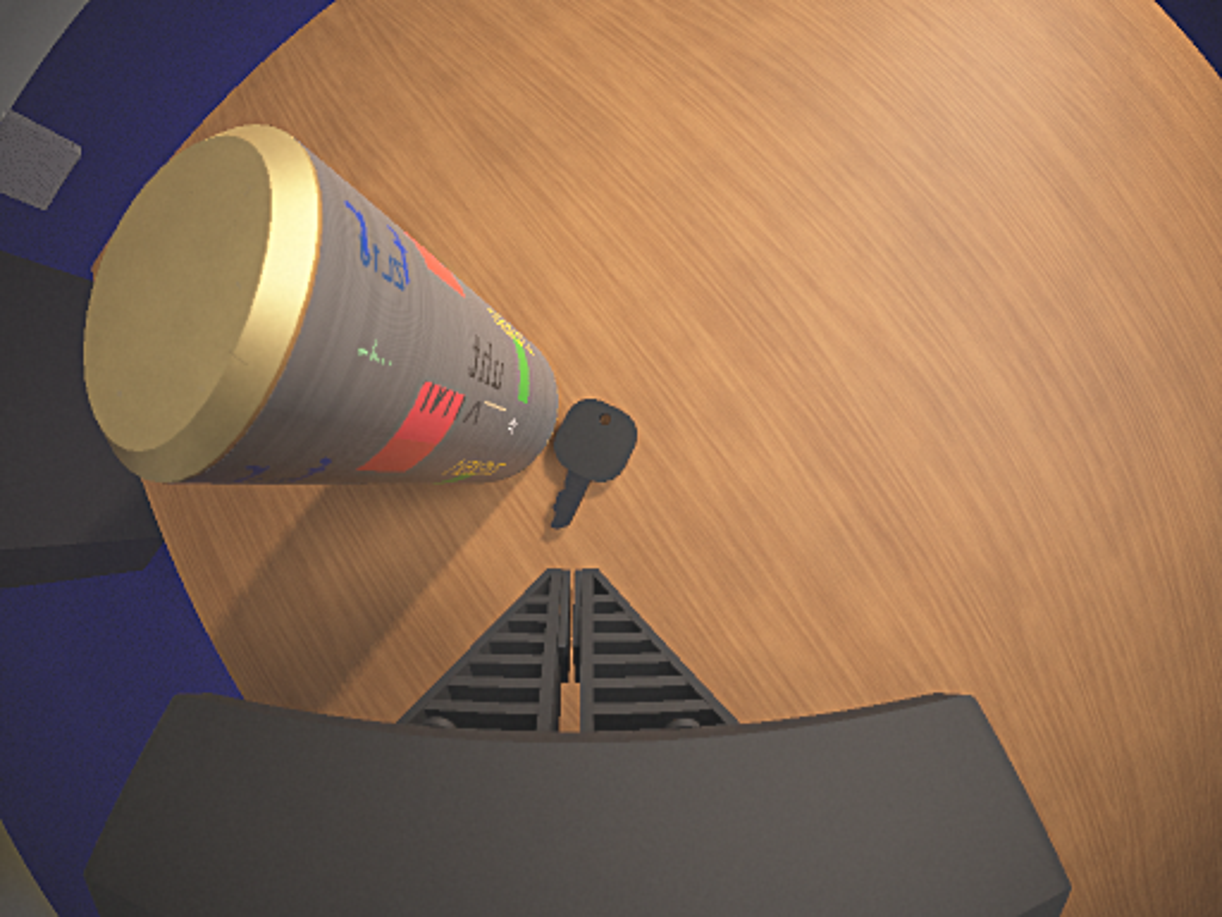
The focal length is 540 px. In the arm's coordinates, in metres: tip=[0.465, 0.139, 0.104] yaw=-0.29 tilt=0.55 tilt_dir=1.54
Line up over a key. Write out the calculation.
Key: at (590, 452)
Going straight down, the gripper lands at: (606, 556)
Offset right in the image: about -0.004 m
Offset up in the image: about 0.034 m
Image right, in the arm's axes = (cos(yaw), sin(yaw)) = (cos(-0.29), sin(-0.29)) = (0.958, -0.286)
Image up, in the arm's axes = (-sin(yaw), cos(yaw)) = (0.286, 0.958)
Move = offset right * image right + offset up * image up = -0.004 * (0.958, -0.286) + 0.034 * (0.286, 0.958) = (0.006, 0.034) m
Goal = tip + move = (0.465, 0.139) + (0.006, 0.034) = (0.471, 0.173) m
Distance to move = sqrt(0.006^2 + 0.034^2) = 0.035 m
Lined up before the move (within 0.02 m)? 0.035 >= 0.02, so no
